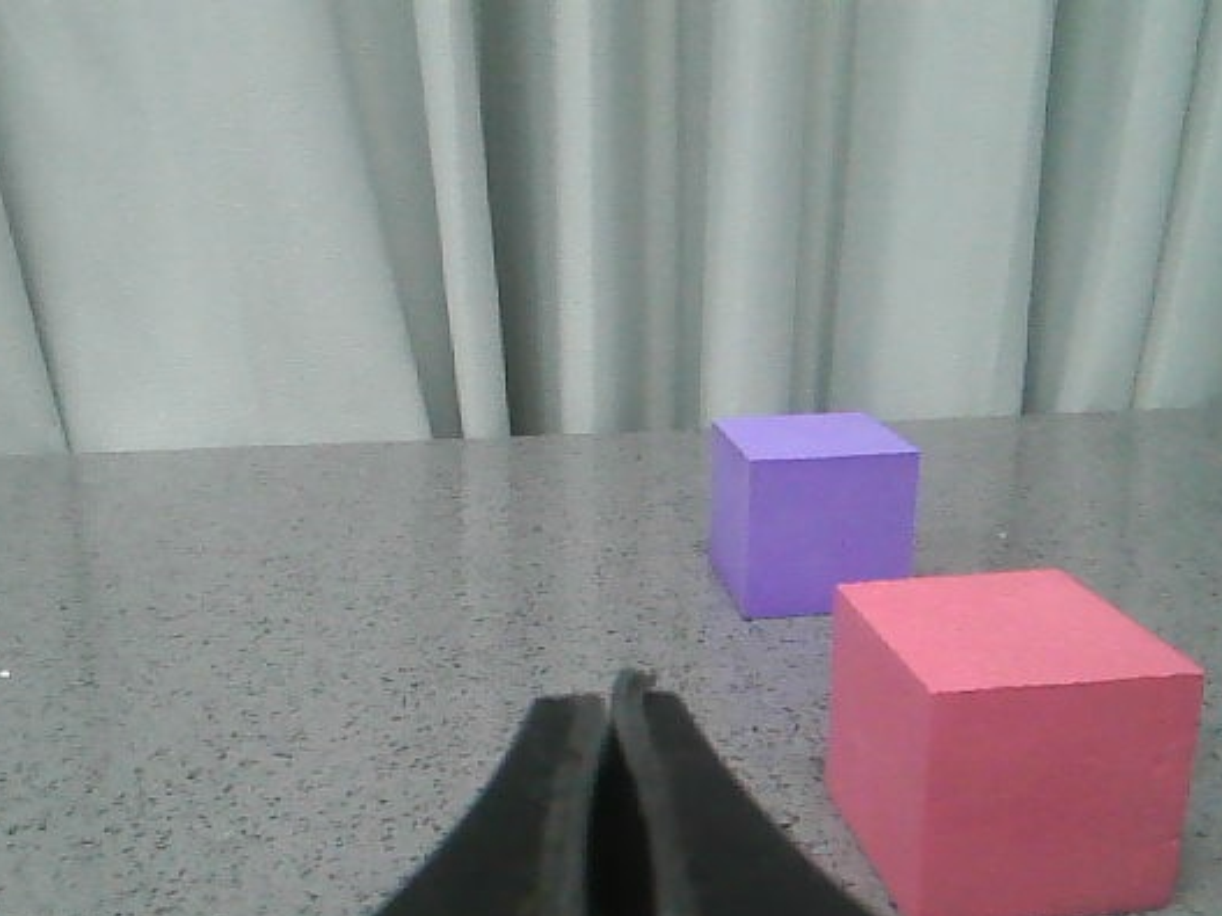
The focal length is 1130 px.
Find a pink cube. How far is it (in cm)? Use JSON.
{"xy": [1014, 729], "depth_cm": 23.4}
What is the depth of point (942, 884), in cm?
24.5
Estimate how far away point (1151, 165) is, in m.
0.648
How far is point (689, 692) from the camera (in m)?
0.353
